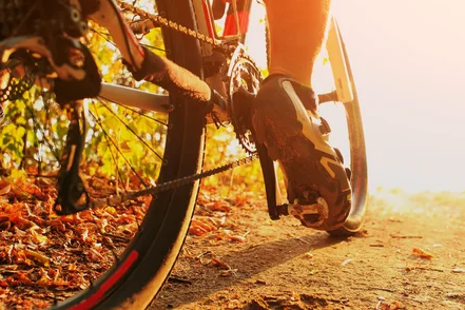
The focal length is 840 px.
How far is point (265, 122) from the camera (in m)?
1.107
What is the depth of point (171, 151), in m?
1.206
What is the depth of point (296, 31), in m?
1.142
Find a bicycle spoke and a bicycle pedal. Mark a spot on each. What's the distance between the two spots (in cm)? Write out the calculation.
Bicycle spoke: at (132, 131), depth ≈ 119.0 cm
Bicycle pedal: at (309, 209), depth ≈ 113.7 cm
Offset in the image plane ≈ 26.8 cm
Depth offset = 119.0 - 113.7 = 5.3 cm
Distance = sqrt(offset in the image plane^2 + depth offset^2) = sqrt(26.8^2 + 5.3^2) = 27.3 cm
